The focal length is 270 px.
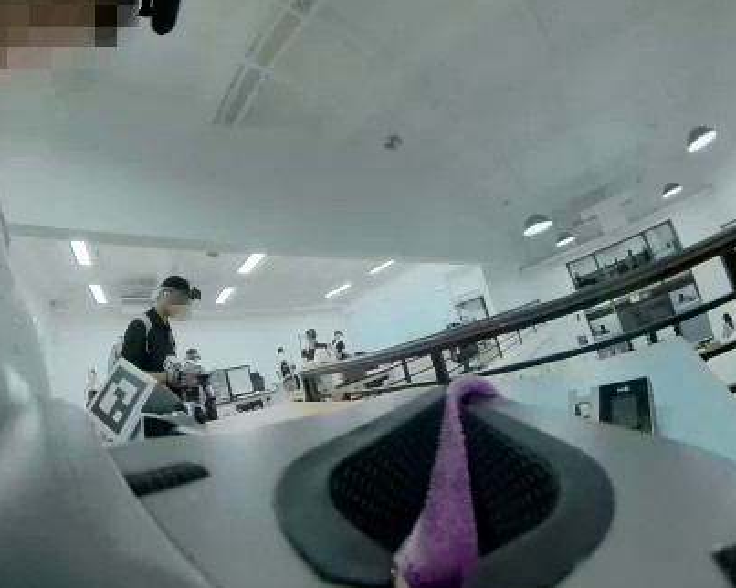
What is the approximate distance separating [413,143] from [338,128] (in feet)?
3.333

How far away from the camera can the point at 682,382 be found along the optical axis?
1.161ft

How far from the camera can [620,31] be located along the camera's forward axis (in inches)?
51.33

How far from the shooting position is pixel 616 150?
3.056 m

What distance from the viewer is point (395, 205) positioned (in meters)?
3.671

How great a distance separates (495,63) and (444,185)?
2.153 m

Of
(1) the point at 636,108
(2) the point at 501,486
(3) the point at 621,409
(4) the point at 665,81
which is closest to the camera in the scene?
(2) the point at 501,486

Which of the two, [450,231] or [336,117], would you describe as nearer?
[336,117]

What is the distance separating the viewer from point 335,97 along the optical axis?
254.6cm

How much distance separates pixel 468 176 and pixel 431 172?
0.646 meters

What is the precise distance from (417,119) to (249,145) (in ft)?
6.420

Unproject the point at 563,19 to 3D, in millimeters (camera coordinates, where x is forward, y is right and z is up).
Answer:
(1437, 1765, 2752)

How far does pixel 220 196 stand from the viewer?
2.603 meters

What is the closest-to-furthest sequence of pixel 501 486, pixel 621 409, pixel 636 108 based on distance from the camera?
pixel 501 486 < pixel 621 409 < pixel 636 108

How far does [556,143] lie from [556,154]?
0.862 ft

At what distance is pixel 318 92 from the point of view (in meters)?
2.465

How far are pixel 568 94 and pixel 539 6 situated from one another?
1.373 meters

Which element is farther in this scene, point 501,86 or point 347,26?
point 501,86

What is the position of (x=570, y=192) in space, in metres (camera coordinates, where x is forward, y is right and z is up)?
(4.303, 4.037, 2.001)

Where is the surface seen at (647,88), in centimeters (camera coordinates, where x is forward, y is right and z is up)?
(180.1, 363.4, 275.1)

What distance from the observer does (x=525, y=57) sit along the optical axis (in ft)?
6.455

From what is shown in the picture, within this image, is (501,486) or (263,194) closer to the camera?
(501,486)

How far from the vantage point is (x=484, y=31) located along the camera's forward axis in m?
1.782
